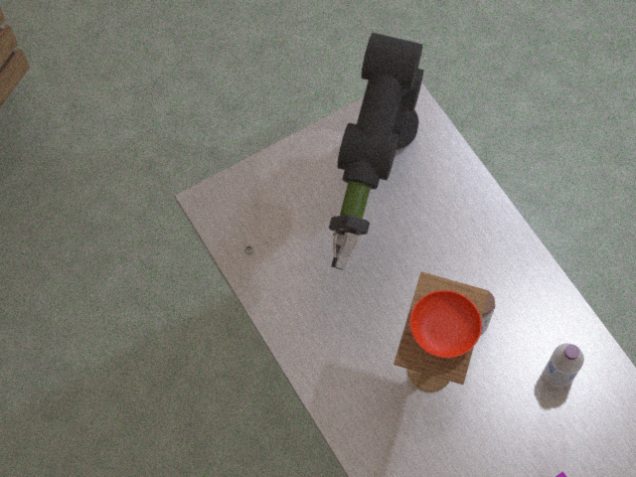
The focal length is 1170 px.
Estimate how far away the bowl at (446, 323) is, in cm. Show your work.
Physical size ≈ 13.8 cm
Endpoints: (410, 323), (481, 323)
Apparent size = 481 − 410 = 71 px
Distance from the camera = focal length × physical size / apparent size = 1170 × 13.8 / 71 = 227.4 cm
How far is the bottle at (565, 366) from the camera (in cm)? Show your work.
Physical size ≈ 6.3 cm
Endpoints: (551, 357), (577, 373)
Apparent size = √((577 − 551)² + (373 − 357)²) = 31 px
Distance from the camera = focal length × physical size / apparent size = 1170 × 6.3 / 31 = 237.8 cm
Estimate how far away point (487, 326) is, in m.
2.574
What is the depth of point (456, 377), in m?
2.275
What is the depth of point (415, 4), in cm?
378.9
